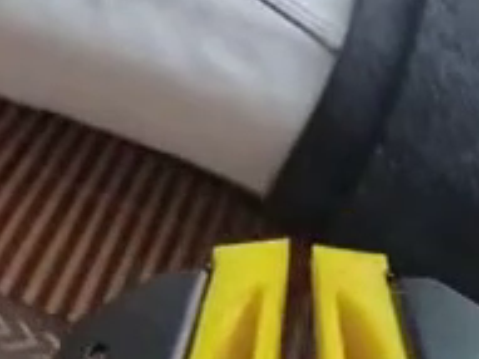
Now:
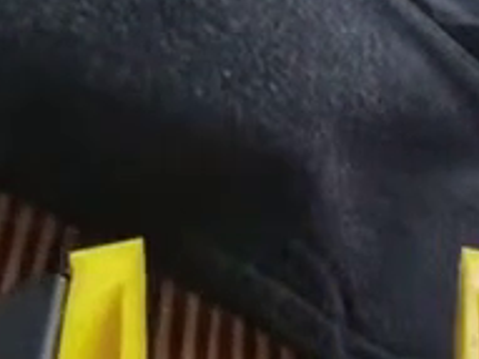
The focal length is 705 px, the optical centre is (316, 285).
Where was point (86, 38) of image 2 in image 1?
[414, 141]
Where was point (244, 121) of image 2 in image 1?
out of view
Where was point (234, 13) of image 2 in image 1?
out of view
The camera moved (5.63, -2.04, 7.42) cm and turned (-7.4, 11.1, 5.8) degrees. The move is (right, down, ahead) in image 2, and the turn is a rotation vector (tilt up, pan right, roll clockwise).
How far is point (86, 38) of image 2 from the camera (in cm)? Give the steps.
Same point in image 1: (414, 141)
Lens distortion: too large to triangulate
Estimated depth ≈ 23.4 cm
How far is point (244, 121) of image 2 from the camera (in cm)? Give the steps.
Same point in image 1: out of view, so can't triangulate
Estimated depth ≈ 26.4 cm
